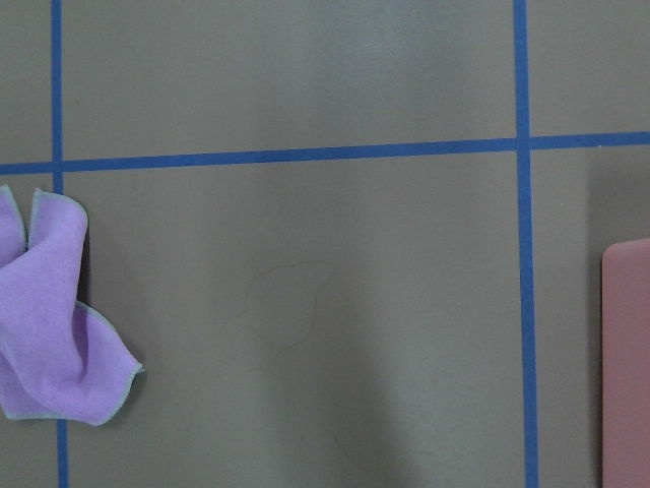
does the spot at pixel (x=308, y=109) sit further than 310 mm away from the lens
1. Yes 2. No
1
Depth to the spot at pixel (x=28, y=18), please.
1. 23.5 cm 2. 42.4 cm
2
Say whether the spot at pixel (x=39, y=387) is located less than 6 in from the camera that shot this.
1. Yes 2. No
2
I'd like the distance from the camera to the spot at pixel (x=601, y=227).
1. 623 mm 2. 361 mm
2
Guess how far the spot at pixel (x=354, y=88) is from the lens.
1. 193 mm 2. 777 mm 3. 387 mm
3
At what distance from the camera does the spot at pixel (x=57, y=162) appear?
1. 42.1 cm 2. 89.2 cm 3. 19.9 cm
1
